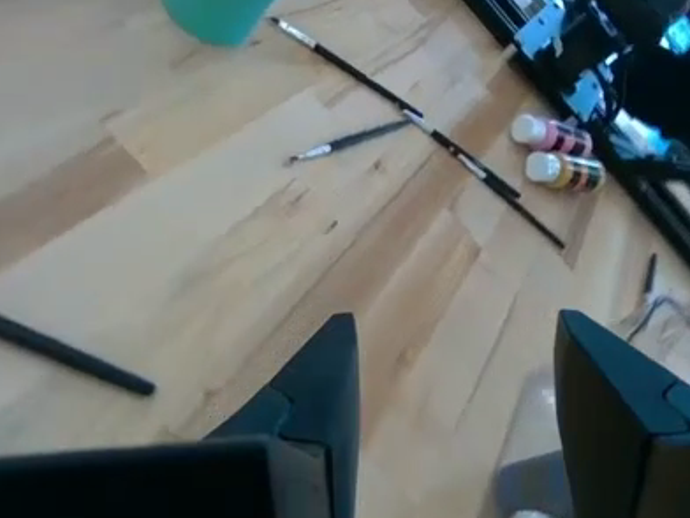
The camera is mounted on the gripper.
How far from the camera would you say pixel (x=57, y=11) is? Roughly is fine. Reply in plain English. The z-distance from the camera to pixel (x=57, y=11) is 32 cm.
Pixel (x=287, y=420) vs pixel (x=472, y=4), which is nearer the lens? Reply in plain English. In the comparison between pixel (x=287, y=420) and pixel (x=472, y=4), the closer to the camera is pixel (x=287, y=420).
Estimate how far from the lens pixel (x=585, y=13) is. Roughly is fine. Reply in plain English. In this image, the depth of pixel (x=585, y=13) is roughly 59 cm.
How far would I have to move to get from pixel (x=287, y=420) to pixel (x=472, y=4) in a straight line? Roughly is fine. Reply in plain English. Going straight from pixel (x=287, y=420) to pixel (x=472, y=4) covers 66 cm.
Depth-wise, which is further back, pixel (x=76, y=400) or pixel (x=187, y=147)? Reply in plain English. Measured from the camera, the farther of pixel (x=76, y=400) and pixel (x=187, y=147) is pixel (x=187, y=147).
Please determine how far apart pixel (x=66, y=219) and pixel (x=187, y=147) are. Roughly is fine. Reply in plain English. A straight line from pixel (x=66, y=219) to pixel (x=187, y=147) would be 8 cm long.
